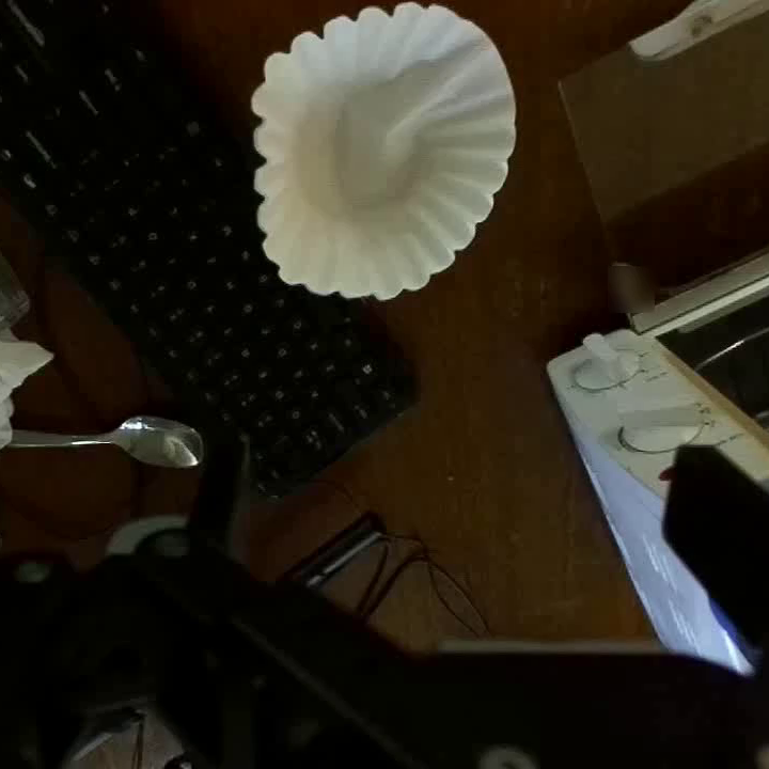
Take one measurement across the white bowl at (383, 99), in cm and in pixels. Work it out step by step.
Real size ≈ 14.2 cm
Edges: (263, 156), (511, 146)
Size in the image = √((511 - 263)² + (156 - 146)²) = 248 px
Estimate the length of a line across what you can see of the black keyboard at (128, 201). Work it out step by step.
Real size ≈ 12.4 cm
Edges: (61, 258), (217, 127)
Size in the image = √((217 - 61)² + (258 - 127)²) = 204 px
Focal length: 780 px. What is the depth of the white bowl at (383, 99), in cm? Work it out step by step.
Distance = focal length · real size / size in the image = 780 · 14.2 / 248 = 44.7 cm
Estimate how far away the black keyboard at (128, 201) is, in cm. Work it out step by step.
Distance = focal length · real size / size in the image = 780 · 12.4 / 204 = 47.4 cm
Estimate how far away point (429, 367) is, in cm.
54.4
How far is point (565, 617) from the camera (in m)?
0.655
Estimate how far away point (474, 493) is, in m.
0.593
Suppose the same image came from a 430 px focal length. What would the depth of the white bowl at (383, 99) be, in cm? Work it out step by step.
Distance = focal length · real size / size in the image = 430 · 14.2 / 248 = 24.6 cm
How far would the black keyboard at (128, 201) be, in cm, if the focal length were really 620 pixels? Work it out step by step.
Distance = focal length · real size / size in the image = 620 · 12.4 / 204 = 37.7 cm
